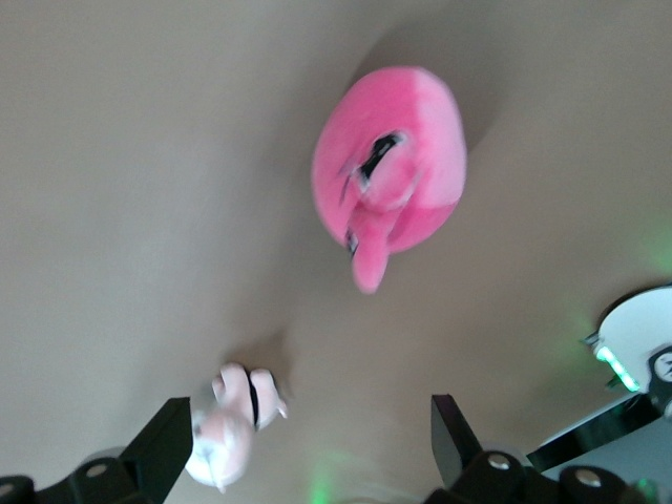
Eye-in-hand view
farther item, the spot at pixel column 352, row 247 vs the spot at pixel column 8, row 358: the spot at pixel column 8, row 358
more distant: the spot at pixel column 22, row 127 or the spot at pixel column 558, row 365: the spot at pixel column 558, row 365
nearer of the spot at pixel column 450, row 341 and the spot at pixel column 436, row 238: the spot at pixel column 436, row 238
